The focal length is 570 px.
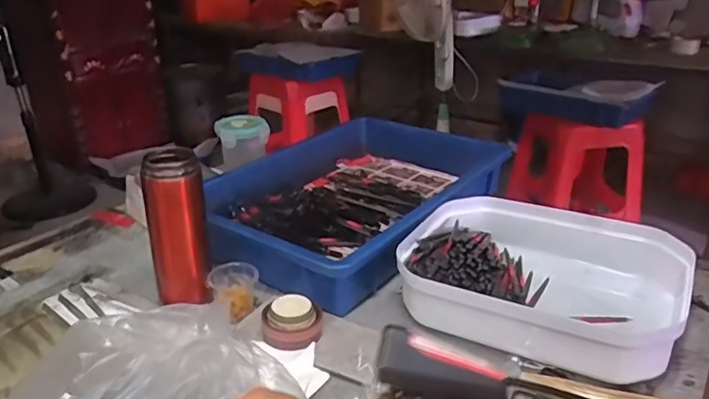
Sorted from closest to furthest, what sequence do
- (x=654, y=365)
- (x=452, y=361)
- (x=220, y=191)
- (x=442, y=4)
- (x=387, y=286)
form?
(x=452, y=361) → (x=654, y=365) → (x=387, y=286) → (x=220, y=191) → (x=442, y=4)

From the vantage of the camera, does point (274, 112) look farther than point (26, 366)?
Yes

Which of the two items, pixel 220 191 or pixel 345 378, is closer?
pixel 345 378

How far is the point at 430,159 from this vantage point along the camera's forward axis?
0.959 m

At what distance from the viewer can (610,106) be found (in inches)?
68.88

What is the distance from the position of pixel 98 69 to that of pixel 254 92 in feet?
2.338

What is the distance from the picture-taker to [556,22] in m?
2.562

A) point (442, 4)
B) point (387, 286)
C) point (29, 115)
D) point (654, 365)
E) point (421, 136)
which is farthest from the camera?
point (29, 115)

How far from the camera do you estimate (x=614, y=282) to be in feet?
2.096

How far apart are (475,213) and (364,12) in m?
2.231

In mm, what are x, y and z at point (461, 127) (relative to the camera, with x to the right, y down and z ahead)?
(509, -342, 2728)

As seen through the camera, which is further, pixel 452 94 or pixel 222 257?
pixel 452 94

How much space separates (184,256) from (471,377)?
38.8 cm

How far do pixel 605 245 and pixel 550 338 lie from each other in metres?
0.202

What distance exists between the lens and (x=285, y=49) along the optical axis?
102.31 inches

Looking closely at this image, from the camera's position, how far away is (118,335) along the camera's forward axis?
1.419ft

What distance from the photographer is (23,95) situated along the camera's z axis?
237.8cm

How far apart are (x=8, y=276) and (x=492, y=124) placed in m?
2.360

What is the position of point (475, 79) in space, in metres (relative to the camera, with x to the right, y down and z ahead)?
(0.512, -0.505, 2.421)

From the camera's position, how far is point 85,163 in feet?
8.652

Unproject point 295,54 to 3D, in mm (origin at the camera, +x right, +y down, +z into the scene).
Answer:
(-267, -651, 2583)

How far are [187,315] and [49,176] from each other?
2377 mm

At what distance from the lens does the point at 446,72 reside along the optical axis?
2324 mm
